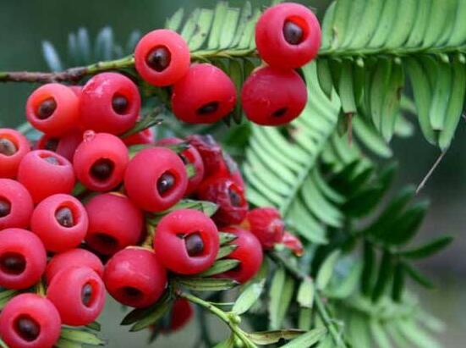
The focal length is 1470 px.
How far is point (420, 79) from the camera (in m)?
0.247
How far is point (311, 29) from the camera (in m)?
0.234
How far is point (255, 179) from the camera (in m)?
0.302
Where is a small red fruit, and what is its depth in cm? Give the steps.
Position in the image: (186, 241)
Opposite edges: (166, 215), (207, 268)
Size in pixels = sqrt((207 - 166)^2 + (268 - 215)^2) = 67 px
Actual size ≈ 1.1 cm
Distance = focal length * actual size / size in pixels = 1470 * 1.1 / 67 = 24.1 cm
